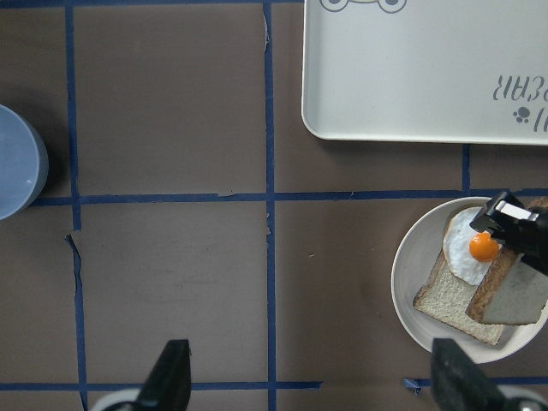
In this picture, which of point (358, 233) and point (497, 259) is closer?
point (497, 259)

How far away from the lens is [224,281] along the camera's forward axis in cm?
49.6

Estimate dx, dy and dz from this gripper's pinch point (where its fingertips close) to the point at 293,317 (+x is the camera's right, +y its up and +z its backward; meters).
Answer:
(0.008, -0.083, -0.337)

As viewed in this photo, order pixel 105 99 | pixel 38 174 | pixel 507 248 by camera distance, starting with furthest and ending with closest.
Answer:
pixel 105 99 > pixel 38 174 > pixel 507 248

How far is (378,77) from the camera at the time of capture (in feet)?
1.57

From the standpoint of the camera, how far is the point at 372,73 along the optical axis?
48.0 centimetres

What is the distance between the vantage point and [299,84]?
18.96 inches

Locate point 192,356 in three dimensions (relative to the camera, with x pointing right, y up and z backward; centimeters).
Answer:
(-10.8, -19.2, -50.2)

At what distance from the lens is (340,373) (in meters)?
0.50

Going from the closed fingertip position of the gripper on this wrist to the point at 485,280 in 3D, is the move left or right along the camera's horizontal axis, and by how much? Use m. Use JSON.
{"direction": "right", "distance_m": 0.178}

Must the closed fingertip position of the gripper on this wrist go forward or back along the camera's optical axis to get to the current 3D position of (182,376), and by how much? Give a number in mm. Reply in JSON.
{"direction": "back", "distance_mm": 24}

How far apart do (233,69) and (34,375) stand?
0.46 m

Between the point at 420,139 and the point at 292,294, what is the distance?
24.8 centimetres

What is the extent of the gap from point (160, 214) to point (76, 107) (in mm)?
166

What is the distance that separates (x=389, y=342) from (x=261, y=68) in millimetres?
375

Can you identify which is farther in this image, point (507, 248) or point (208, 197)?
point (208, 197)

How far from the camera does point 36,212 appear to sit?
0.49 metres

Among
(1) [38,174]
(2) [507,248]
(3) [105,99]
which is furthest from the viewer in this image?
(3) [105,99]

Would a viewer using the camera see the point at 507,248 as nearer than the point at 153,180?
Yes

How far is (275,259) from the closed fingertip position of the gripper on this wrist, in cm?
33.4

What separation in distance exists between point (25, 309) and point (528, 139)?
2.170 ft

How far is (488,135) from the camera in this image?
19.01 inches

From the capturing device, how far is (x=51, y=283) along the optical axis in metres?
0.50

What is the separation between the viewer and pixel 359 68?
48.0 centimetres

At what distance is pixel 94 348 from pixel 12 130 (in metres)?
0.29

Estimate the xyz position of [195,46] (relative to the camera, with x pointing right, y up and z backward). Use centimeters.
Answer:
(-10.0, 19.2, -48.0)

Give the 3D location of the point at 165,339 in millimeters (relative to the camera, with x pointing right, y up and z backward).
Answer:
(-142, -170, -501)
